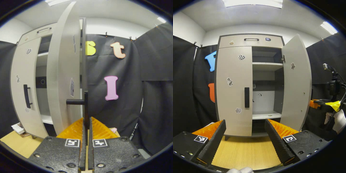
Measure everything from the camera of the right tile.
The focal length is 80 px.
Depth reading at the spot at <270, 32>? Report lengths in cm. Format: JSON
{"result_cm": 132.2}
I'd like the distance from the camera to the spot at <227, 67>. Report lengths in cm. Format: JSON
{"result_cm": 46.8}
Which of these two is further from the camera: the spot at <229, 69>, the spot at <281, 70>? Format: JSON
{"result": "spot at <281, 70>"}
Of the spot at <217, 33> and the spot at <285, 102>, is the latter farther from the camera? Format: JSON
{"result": false}
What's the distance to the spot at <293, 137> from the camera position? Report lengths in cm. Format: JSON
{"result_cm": 7.0}
